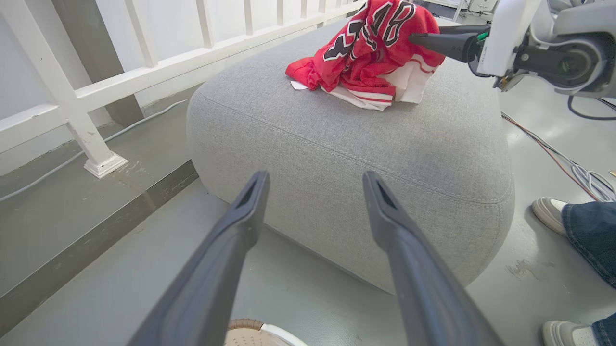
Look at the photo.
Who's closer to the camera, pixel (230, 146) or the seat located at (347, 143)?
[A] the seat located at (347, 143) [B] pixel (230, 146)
[A] the seat located at (347, 143)
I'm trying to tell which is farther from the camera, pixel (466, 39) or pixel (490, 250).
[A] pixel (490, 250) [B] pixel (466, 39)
[A] pixel (490, 250)
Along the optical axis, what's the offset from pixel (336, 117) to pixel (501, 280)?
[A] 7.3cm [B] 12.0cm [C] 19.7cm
[C] 19.7cm
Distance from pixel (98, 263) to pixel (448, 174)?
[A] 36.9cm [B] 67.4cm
[B] 67.4cm
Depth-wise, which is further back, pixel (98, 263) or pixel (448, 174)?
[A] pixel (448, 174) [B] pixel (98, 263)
[B] pixel (98, 263)
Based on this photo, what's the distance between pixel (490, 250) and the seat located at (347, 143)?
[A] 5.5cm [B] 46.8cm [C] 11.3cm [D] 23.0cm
[D] 23.0cm
